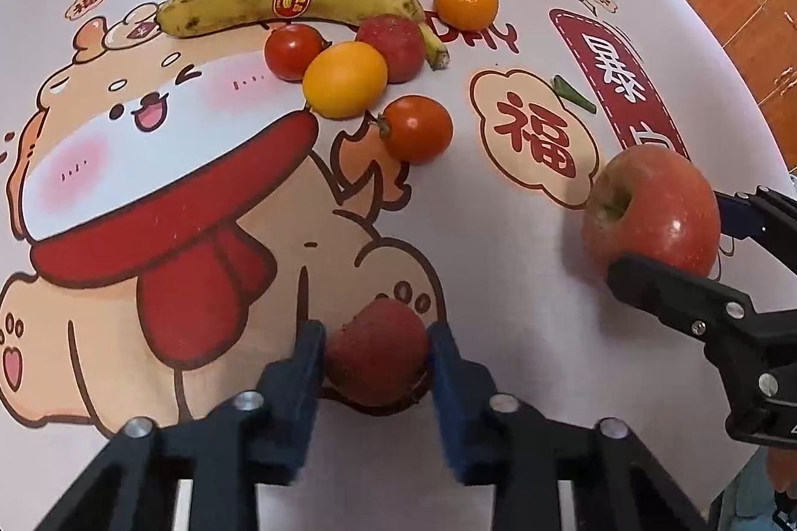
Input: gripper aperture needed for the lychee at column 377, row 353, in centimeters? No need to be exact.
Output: around 3 cm
